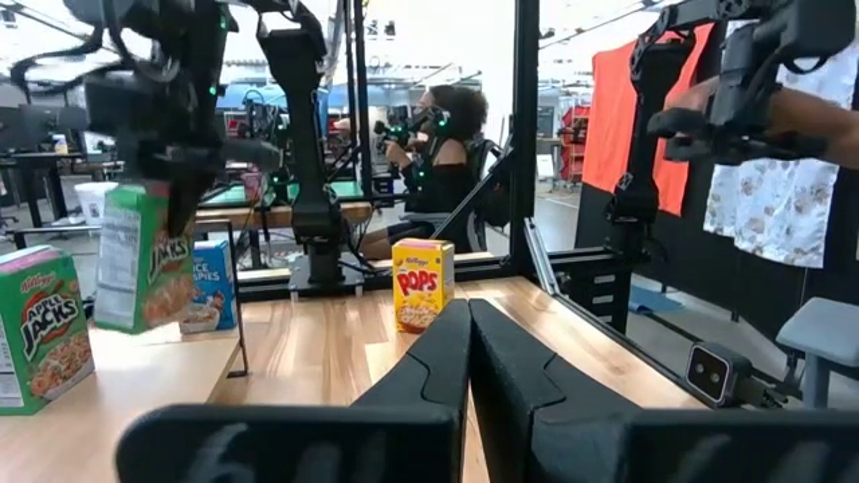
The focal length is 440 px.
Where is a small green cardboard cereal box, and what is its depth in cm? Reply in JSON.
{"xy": [46, 354], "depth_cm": 36.6}
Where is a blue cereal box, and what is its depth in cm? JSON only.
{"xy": [212, 315], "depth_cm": 49.9}
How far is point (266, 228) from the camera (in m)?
1.682
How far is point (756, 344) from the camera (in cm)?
208.8
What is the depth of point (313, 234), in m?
0.717
